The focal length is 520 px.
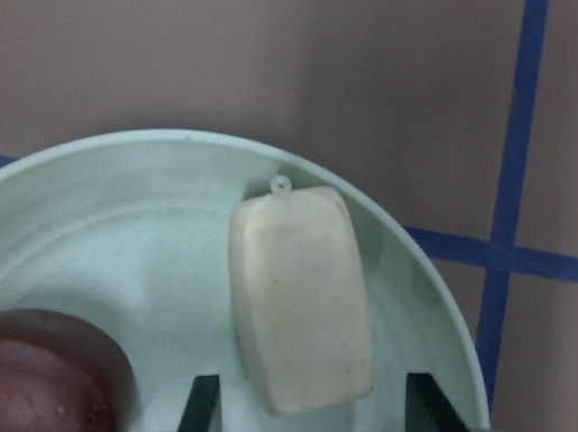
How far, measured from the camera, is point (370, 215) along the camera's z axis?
0.165m

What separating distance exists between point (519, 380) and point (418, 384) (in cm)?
7.4

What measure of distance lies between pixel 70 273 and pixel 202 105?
2.81 inches

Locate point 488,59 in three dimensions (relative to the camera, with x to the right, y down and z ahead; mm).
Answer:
(75, -59, 198)

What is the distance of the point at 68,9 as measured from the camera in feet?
0.563

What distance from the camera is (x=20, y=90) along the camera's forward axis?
0.169 metres

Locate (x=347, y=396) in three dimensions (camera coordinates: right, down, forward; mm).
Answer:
(18, 55, 158)

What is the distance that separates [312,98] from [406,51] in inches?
1.56

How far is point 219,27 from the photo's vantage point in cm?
18.0

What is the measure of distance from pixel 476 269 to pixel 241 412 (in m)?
0.100

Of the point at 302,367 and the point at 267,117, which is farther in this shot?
the point at 267,117

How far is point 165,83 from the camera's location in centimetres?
17.7

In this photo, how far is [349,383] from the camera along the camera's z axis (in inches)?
6.21

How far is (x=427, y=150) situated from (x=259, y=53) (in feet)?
0.231

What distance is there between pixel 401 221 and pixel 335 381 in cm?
6.5

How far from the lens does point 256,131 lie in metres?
0.182

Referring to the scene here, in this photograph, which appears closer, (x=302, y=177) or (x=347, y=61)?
(x=302, y=177)

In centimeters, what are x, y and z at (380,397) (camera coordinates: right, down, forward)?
(3.2, 6.4, 18.5)

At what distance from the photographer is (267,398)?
0.512 feet

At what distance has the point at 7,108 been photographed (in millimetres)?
168
